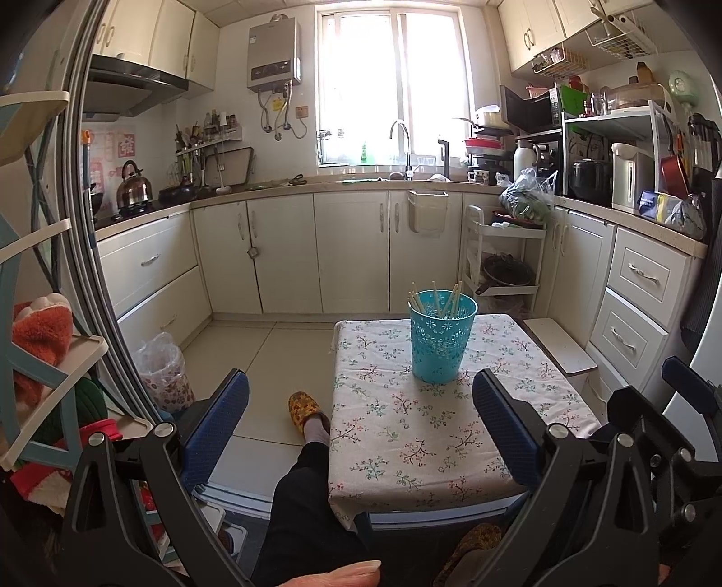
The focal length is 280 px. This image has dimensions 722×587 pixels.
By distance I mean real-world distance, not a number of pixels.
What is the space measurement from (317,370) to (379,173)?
1.29m

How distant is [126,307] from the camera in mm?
883

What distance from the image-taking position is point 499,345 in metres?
0.63

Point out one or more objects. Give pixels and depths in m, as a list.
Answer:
- floral-clothed table (432,433): 0.413 m
- turquoise cup (441,341): 0.480 m

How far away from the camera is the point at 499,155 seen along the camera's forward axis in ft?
4.35

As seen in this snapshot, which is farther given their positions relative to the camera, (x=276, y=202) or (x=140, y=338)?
(x=276, y=202)

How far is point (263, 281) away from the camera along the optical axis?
150.3cm

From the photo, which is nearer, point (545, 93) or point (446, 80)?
point (545, 93)

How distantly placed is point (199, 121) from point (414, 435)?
2.29 metres

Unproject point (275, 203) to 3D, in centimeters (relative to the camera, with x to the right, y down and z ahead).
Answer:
(-42.4, -45.5, 132.6)

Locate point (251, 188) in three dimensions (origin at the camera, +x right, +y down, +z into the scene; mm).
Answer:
(-671, -650, 1560)

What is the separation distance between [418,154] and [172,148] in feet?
5.91

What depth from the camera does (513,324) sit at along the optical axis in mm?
699

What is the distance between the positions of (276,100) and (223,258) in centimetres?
114.4

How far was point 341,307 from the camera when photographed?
5.073ft

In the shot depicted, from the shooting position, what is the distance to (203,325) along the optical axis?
153.3cm

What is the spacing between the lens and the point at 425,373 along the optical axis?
1.738 ft

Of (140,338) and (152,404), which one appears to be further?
(140,338)
